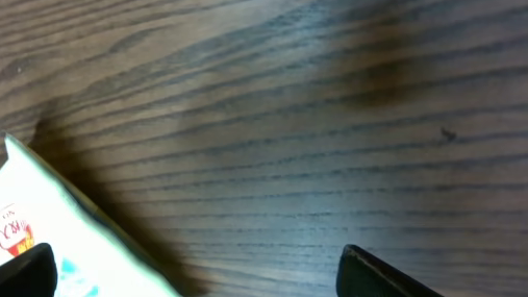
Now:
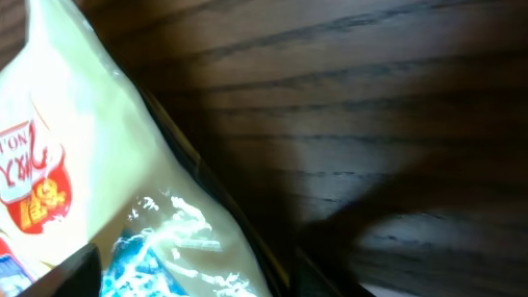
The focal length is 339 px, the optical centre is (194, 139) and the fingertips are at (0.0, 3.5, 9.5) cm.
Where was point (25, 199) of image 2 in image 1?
[20, 242]
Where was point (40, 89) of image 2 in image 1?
[20, 186]
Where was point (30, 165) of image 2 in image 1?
[19, 224]
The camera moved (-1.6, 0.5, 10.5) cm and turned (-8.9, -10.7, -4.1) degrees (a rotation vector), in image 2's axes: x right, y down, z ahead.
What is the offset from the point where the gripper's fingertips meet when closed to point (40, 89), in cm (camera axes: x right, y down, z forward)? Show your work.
In image 1: (20, 186)
Lens distortion: small
With the camera's turn undone = (20, 186) rotated by (8.9, 10.7, 4.1) degrees = (94, 122)
Parallax in x = 94 - 40 = 54 px
Pixels from centre = 94 - 194 = -100 px
Depth = (focal length * move right - pixels from centre * move ahead) / parallax = (339 * (-1.6) - (-100) * 10.5) / 54 = (-542.4 - (-1050)) / 54 = 507.6 / 54 = 9.4 cm
Right of the camera = (x - centre x) * depth / focal length = (40 - 194) * 9.4 / 339 = -4.3 cm
Down from the camera = (y - centre y) * depth / focal length = (89 - 139) * 9.4 / 339 = -1.4 cm
Offset = (right, down, depth) - fingertips = (-4.3, -1.4, 9.4) - (0.0, 3.5, 9.5) = (-4.3, -4.9, -0.1) cm
Is that point where the fingertips would close? no
